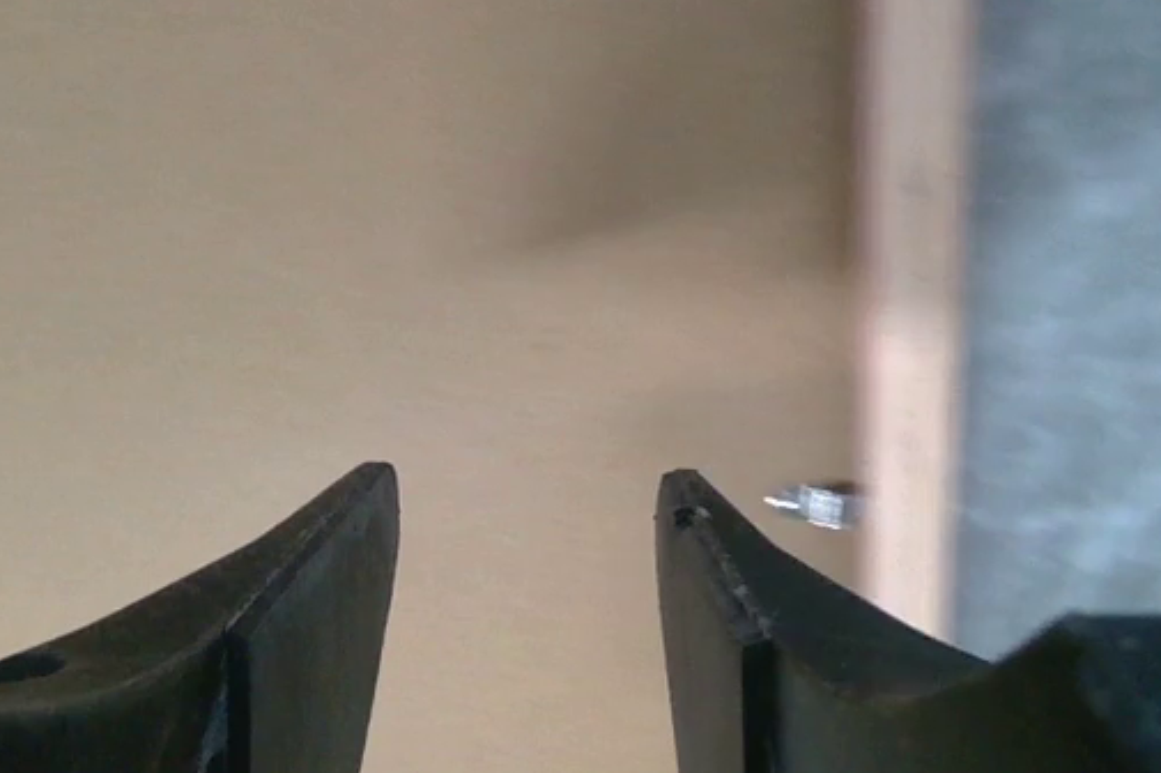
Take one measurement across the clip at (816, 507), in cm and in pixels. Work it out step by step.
Real size ≈ 1.8 cm
Edges: (776, 509), (863, 505)
Apparent size = √((863 − 776)² + (509 − 505)²) = 87 px
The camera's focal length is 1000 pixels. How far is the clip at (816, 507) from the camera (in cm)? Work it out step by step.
Distance = focal length × real size / apparent size = 1000 × 1.8 / 87 = 20.7 cm
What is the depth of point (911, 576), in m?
0.209
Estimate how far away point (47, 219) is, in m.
0.210
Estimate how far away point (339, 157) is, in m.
0.198
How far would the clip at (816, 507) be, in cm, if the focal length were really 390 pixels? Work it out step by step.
Distance = focal length × real size / apparent size = 390 × 1.8 / 87 = 8.1 cm
